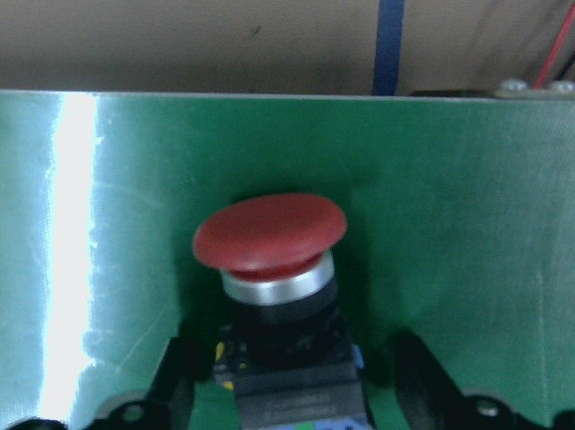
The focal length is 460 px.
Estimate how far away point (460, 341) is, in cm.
14.7
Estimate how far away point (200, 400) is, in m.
0.15
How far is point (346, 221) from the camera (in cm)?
14.0
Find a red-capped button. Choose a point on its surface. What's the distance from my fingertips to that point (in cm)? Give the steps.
Where the fingertips would meet: at (292, 357), depth ~ 16.0 cm
Red-capped button: at (272, 235), depth ~ 12.0 cm
Ahead = object depth - fingertip depth = 12.0 - 16.0 = -4.0 cm
Right of the fingertips ~ -0.8 cm
Down from the fingertips ~ -4.6 cm
Distance = sqrt(ahead**2 + right**2 + down**2) = sqrt((-4.0)**2 + (-0.8)**2 + (-4.6)**2) = 6.1 cm
